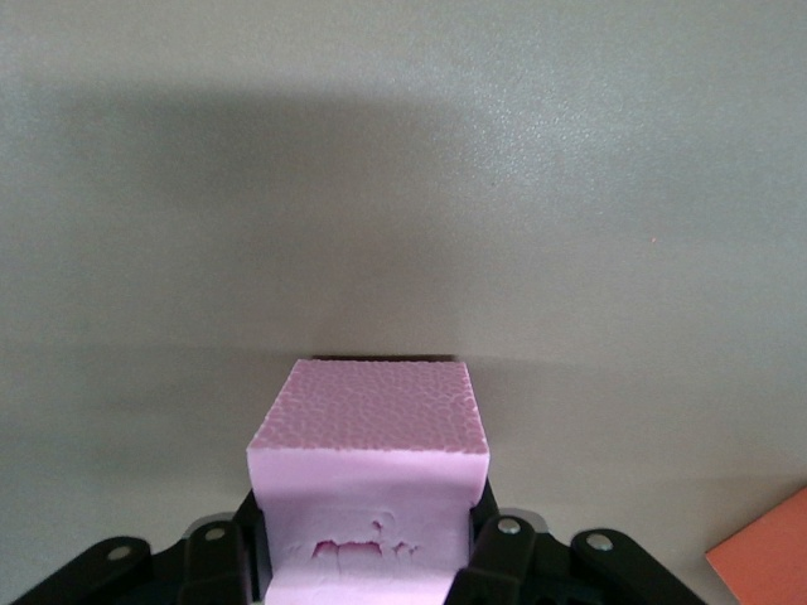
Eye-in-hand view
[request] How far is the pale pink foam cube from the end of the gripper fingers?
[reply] 5.2 cm from the fingertips.
